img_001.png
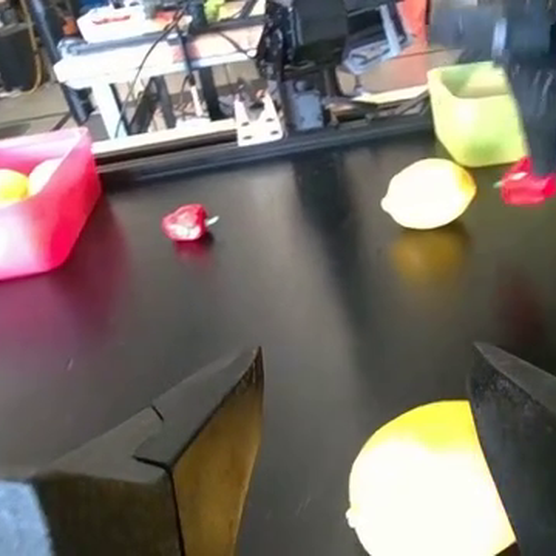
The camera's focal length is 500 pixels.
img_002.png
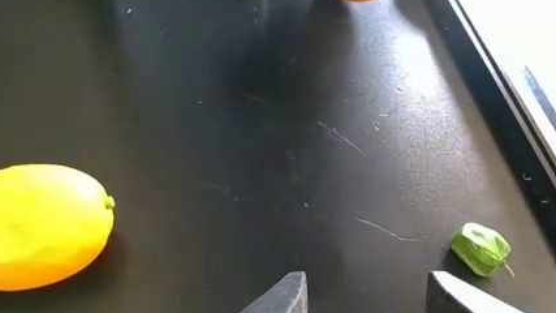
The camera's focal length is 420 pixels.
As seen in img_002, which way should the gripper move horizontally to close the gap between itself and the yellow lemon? Left
